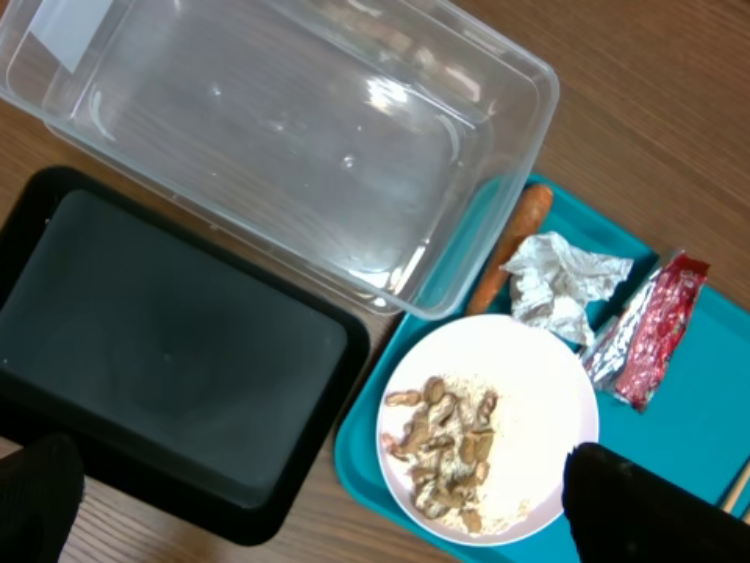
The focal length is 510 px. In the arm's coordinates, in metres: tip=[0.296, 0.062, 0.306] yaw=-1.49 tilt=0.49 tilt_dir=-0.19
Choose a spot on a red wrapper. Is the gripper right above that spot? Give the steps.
Red wrapper: pixel (627, 358)
Spot straight below the gripper: (267, 331)
Offset right in the picture ~ 0.286 m
Offset up in the picture ~ -0.021 m
Picture right, in the arm's axes = (cos(yaw), sin(yaw)) = (cos(-1.49), sin(-1.49)) = (0.081, -0.997)
Picture up, in the arm's axes = (-sin(yaw), cos(yaw)) = (0.997, 0.081)
Move = offset right * picture right + offset up * picture up = 0.286 * (0.081, -0.997) + (-0.021) * (0.997, 0.081) = (0.002, -0.287) m
New position = tip + move = (0.296, 0.062) + (0.002, -0.287) = (0.298, -0.225) m
Distance to move = sqrt(0.002**2 + (-0.287)**2) = 0.287 m
Lined up (within 0.02 m)? 0.287 >= 0.02, so no
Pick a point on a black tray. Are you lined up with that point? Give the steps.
Black tray: pixel (96, 327)
Spot straight below the gripper: (267, 331)
Offset right in the picture ~ -0.130 m
Offset up in the picture ~ 0.004 m
Picture right, in the arm's axes = (cos(yaw), sin(yaw)) = (cos(-1.49), sin(-1.49)) = (0.081, -0.997)
Picture up, in the arm's axes = (-sin(yaw), cos(yaw)) = (0.997, 0.081)
Move = offset right * picture right + offset up * picture up = -0.130 * (0.081, -0.997) + 0.004 * (0.997, 0.081) = (-0.007, 0.130) m
New position = tip + move = (0.296, 0.062) + (-0.007, 0.130) = (0.289, 0.192) m
Distance to move = sqrt((-0.007)**2 + 0.130**2) = 0.130 m
Lined up (within 0.02 m)? 0.130 >= 0.02, so no
